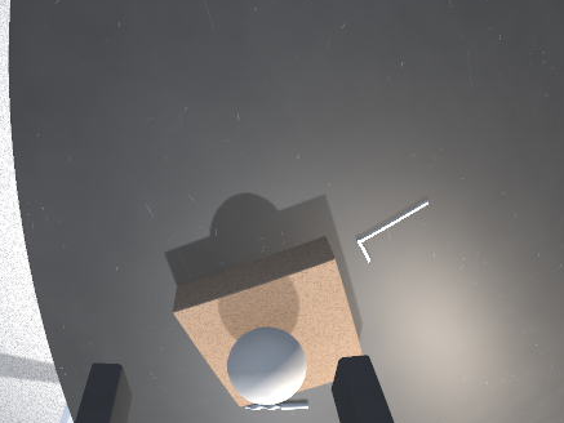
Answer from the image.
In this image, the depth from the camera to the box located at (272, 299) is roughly 31.0 cm.
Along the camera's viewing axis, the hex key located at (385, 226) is 33.0 cm out.
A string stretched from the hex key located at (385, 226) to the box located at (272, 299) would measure 11.8 cm.
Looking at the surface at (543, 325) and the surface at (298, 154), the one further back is the surface at (543, 325).
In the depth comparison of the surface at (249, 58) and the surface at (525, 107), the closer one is the surface at (249, 58).
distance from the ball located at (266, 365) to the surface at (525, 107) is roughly 32.2 cm
